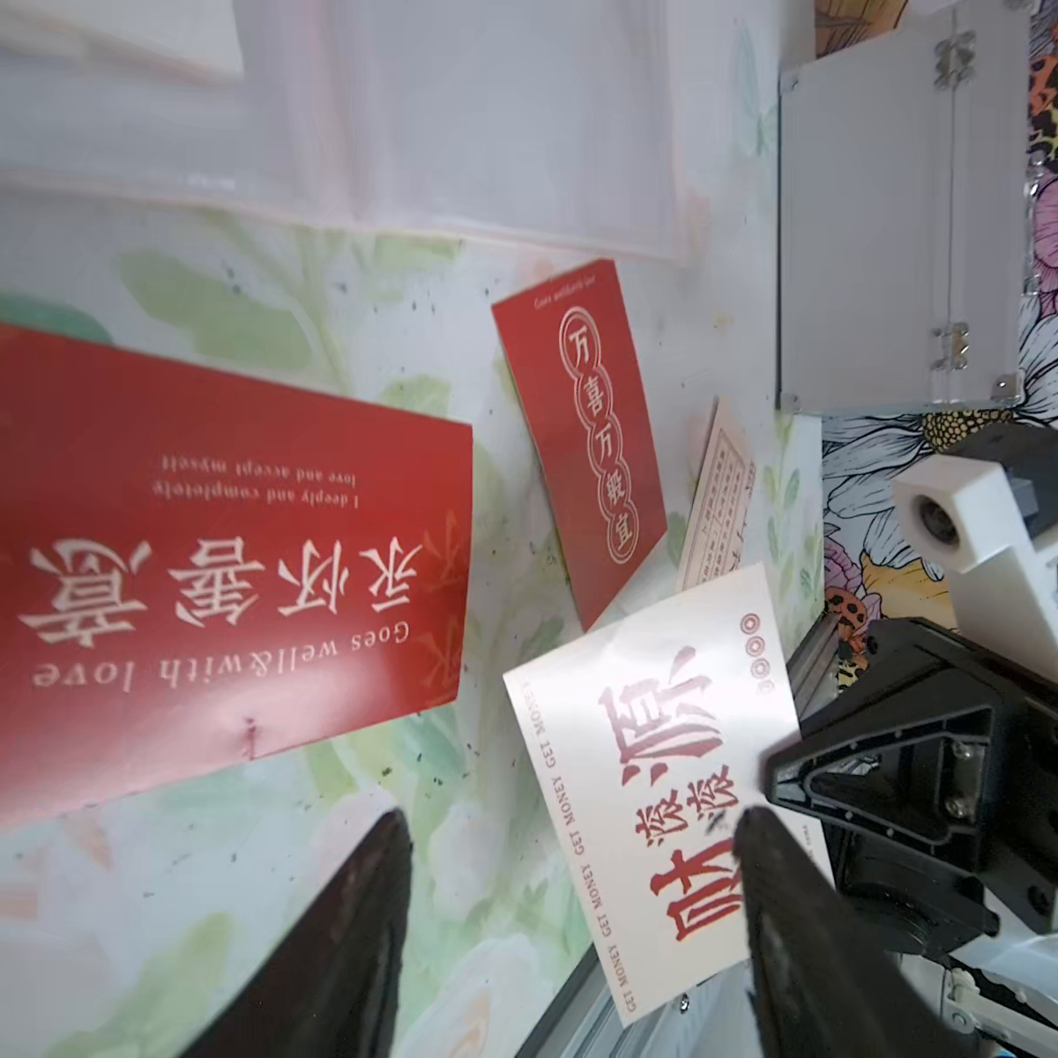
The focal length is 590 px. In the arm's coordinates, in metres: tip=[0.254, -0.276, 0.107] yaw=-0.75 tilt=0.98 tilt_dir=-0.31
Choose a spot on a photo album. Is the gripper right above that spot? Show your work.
Photo album: pixel (488, 138)
Going straight down, the gripper lands at: (266, 692)
Error right in the image ≈ 0.089 m
Error up in the image ≈ 0.162 m
Image right, in the arm's axes = (cos(yaw), sin(yaw)) = (cos(-0.75), sin(-0.75)) = (0.732, -0.682)
Image up, in the arm's axes = (-sin(yaw), cos(yaw)) = (0.682, 0.732)
Move = error right × image right + error up × image up = 0.089 × (0.732, -0.682) + 0.162 × (0.682, 0.732) = (0.176, 0.058) m
Goal = tip + move = (0.254, -0.276) + (0.176, 0.058) = (0.430, -0.218) m
Length of the move = √(0.176² + 0.058²) = 0.185 m
Lined up (within 0.02 m)? 0.185 ≥ 0.02, so no
